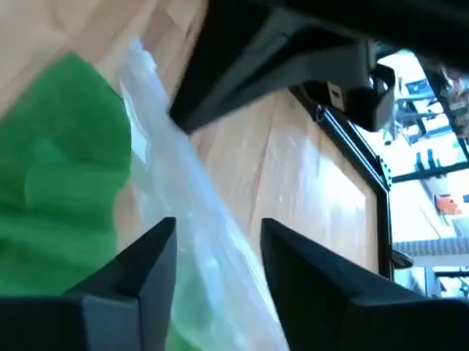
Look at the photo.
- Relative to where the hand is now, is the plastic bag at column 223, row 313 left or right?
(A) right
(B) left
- (A) right
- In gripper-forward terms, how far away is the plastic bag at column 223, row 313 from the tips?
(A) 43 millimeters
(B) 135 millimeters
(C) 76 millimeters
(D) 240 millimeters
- (B) 135 millimeters
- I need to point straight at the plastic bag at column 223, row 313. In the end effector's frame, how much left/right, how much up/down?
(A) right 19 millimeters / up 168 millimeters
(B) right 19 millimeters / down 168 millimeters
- (B) right 19 millimeters / down 168 millimeters
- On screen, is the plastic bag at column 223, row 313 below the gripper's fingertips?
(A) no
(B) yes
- (B) yes
